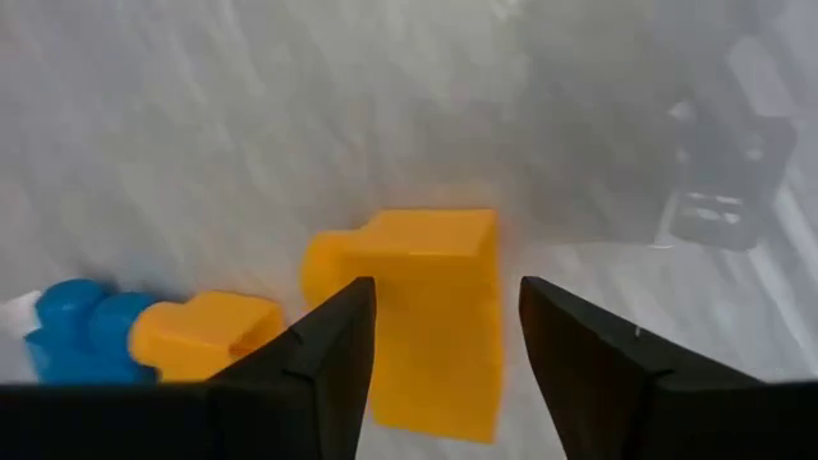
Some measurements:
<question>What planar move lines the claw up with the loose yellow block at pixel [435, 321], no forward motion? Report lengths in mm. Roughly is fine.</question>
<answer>3 mm left, 9 mm down</answer>
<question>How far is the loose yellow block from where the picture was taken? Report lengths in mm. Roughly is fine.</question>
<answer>115 mm</answer>
